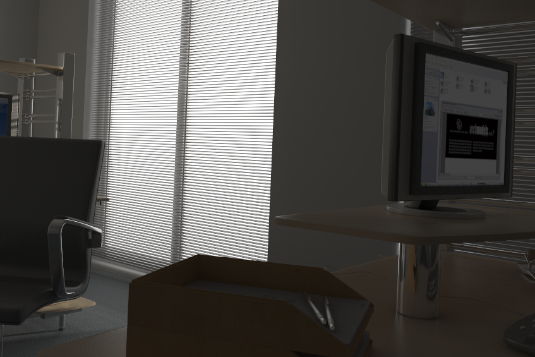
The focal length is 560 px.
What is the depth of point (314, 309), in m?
0.813
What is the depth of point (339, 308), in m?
0.823
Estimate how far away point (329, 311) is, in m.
0.790
